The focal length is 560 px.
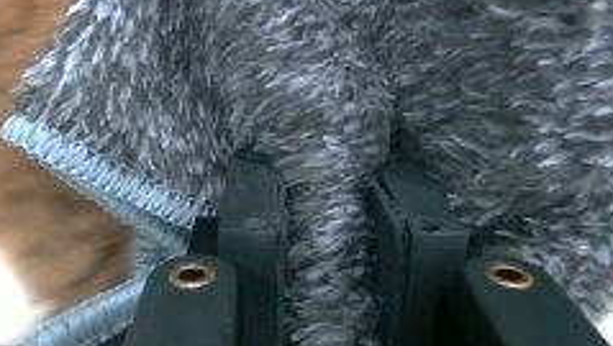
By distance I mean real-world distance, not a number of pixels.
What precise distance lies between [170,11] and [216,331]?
2.03 inches

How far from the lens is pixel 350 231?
0.288 feet

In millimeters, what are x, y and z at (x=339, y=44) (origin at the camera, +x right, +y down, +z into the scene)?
(5, -20, 87)

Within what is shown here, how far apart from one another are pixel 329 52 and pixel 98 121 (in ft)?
0.12

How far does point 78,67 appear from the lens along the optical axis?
0.08 metres

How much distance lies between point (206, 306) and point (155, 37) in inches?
1.76

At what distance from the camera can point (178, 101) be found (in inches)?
3.53

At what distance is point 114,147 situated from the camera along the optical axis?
0.09 meters

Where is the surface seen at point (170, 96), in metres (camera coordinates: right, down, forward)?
(-0.022, -0.013, 0.089)

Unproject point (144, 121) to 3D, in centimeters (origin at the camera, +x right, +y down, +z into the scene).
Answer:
(-2.6, -0.8, 8.7)

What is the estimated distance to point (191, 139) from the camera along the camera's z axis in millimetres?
91

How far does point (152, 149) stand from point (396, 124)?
4.0cm

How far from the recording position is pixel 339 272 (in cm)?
8.6

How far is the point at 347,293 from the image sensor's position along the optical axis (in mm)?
86

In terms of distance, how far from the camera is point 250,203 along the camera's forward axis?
0.08 m

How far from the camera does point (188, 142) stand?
0.299 ft
